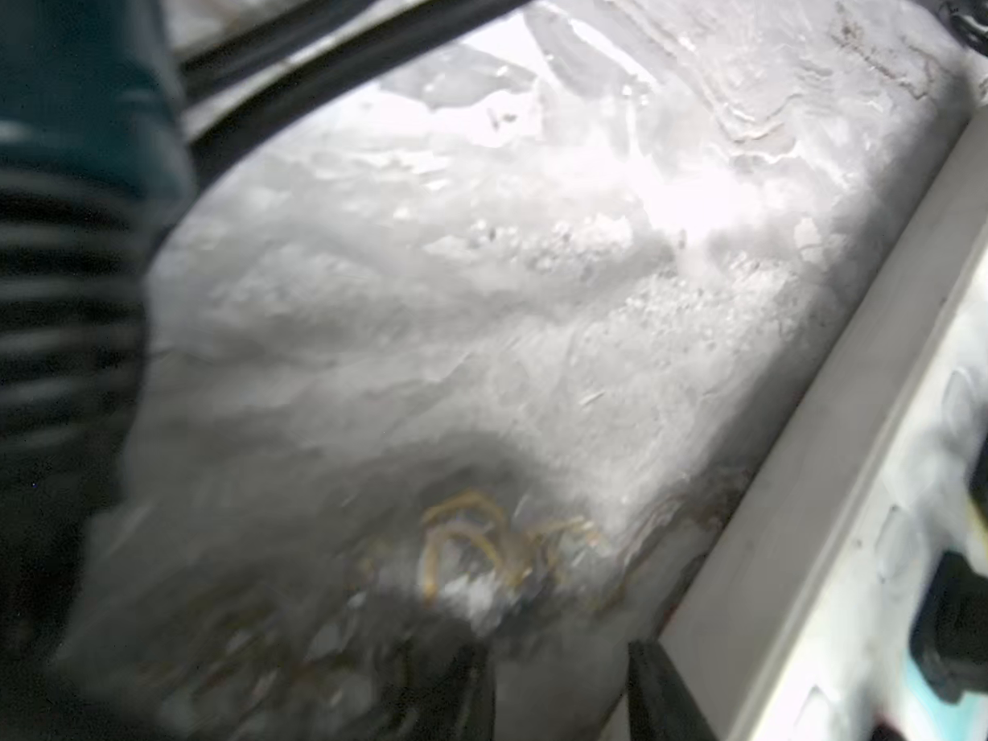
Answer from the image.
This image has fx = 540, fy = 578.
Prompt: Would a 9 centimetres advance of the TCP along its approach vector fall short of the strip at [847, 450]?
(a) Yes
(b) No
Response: b

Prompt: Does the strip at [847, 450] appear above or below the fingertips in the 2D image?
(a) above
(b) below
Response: a

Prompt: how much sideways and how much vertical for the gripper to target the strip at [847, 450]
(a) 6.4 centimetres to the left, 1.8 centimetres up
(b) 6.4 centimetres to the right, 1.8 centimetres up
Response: b

